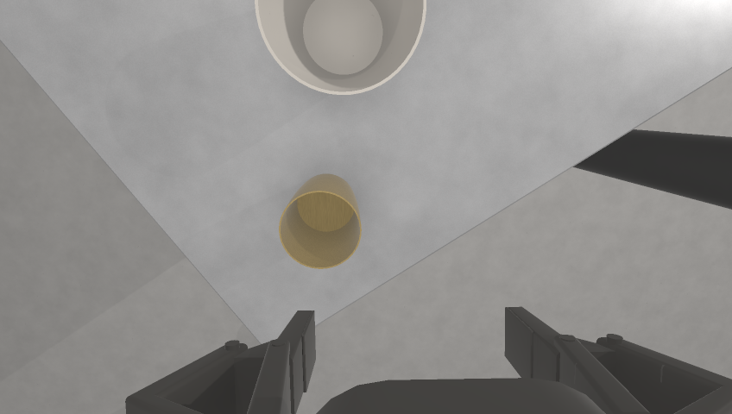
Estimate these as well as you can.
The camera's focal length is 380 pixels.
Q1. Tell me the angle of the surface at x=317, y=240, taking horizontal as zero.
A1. ~88°

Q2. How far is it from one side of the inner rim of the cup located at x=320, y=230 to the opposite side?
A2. ~2.0 in

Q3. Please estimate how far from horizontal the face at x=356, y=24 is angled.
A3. ~0°

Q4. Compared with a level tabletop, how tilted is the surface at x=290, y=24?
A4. ~77°

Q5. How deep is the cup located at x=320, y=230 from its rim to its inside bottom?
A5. ~2.7 in

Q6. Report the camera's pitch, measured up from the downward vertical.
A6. ~15°

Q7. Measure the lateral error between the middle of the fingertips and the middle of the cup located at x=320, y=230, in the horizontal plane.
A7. ~1.8 in

